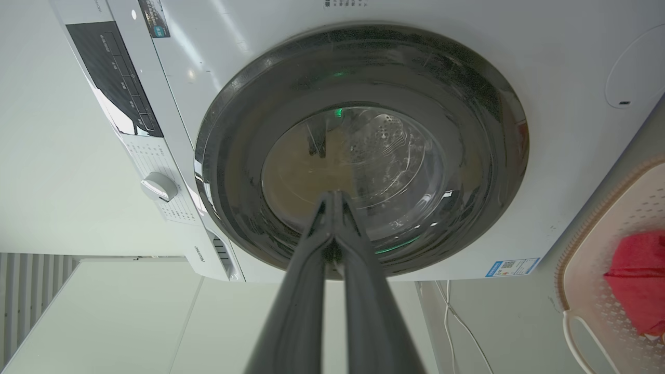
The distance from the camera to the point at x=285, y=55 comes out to 27.6 cm.
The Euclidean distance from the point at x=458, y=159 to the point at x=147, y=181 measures 51.4 cm.
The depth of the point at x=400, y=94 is 30.6 cm.
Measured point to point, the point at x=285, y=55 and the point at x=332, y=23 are 7.1 cm apart.
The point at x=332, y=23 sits 29.3 cm from the camera.
